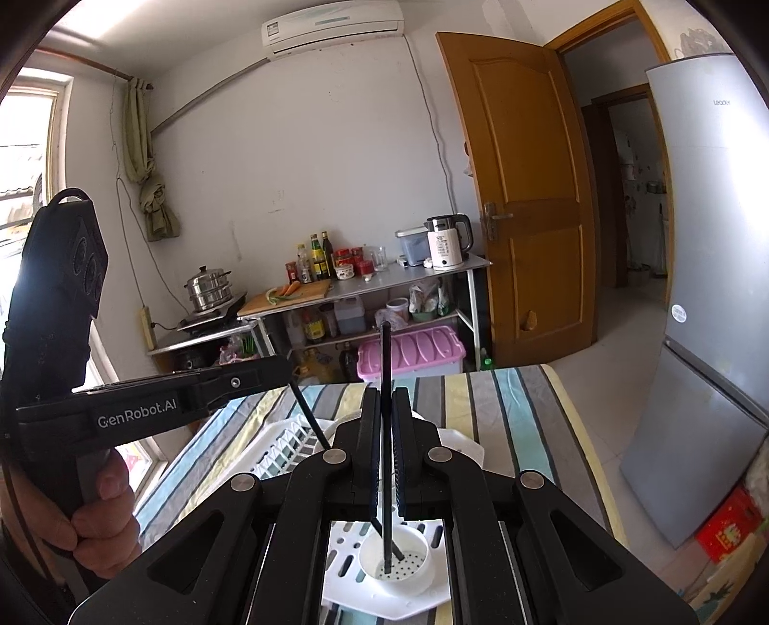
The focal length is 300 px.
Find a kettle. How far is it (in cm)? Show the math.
Pixel: (447, 252)
Edges: (445, 215), (456, 267)
Size in pixels = √((456 - 445)² + (267 - 215)²) = 53 px
True size ≈ 23.4 cm
Depth = focal length · true size / size in pixels = 300 · 23.4 / 53 = 132.5 cm
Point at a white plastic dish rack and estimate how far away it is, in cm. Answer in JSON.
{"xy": [284, 443], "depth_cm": 47.4}
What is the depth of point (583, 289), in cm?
148.0
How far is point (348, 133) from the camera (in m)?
1.424
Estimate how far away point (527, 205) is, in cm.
127.6
